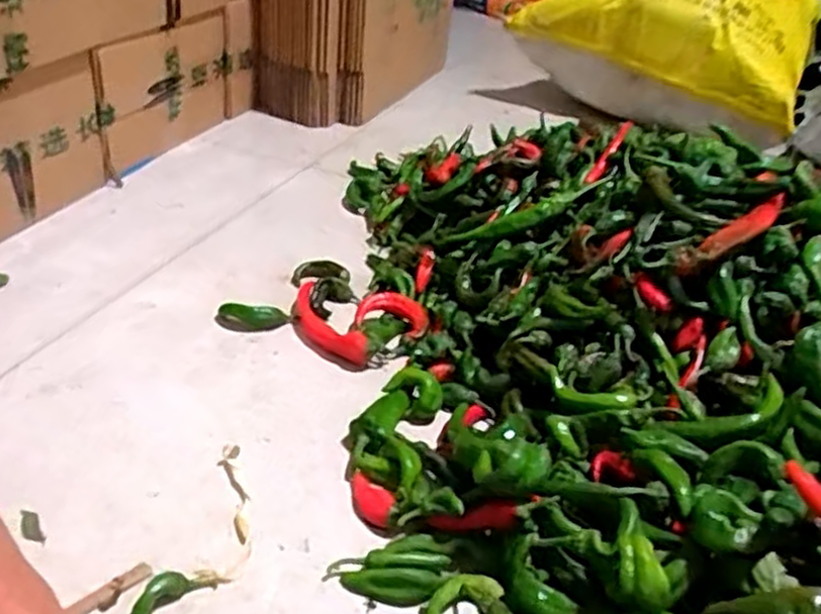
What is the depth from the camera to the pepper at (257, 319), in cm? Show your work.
Opposite edges: (215, 315), (288, 322)
Physical span across the line of sight: about 7.3 cm
Apparent span = sqrt((288 - 215)^2 + (322 - 315)^2) = 73 px
Focal length: about 750 px
Distance from the camera = focal length * physical span / apparent span = 750 * 7.3 / 73 = 75.0 cm
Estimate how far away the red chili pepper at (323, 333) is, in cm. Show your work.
Opposite edges: (296, 294), (364, 367)
Physical span across the line of sight: about 9.8 cm
Apparent span = sqrt((364 - 296)^2 + (367 - 294)^2) = 100 px
Distance from the camera = focal length * physical span / apparent span = 750 * 9.8 / 100 = 73.5 cm
